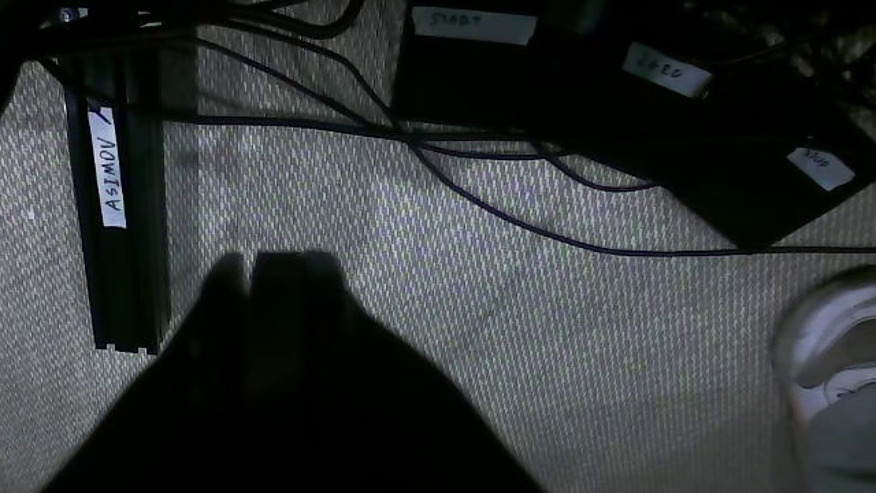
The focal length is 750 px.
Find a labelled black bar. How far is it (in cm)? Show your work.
Pixel: (117, 214)
Endpoints: (76, 202), (164, 201)
Size in pixels = √((164 - 76)² + (202 - 201)²) = 88 px
True size ≈ 7.6 cm
Depth = focal length × true size / size in pixels = 750 × 7.6 / 88 = 64.8 cm
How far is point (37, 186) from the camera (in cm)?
67.0
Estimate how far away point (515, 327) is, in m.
0.721
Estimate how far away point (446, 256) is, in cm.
67.7
